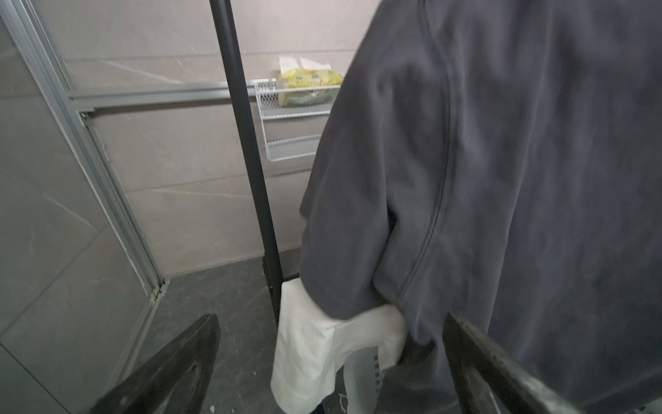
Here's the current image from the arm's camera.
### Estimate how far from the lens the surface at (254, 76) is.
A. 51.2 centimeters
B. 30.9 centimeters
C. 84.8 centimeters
A

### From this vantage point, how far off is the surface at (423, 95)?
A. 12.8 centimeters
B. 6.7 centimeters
A

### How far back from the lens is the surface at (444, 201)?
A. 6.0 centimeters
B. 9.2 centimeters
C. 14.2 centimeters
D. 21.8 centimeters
C

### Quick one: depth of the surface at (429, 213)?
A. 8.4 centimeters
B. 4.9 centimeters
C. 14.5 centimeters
C

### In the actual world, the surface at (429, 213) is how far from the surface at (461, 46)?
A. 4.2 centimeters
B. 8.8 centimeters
B

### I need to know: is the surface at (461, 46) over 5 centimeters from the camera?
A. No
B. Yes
B

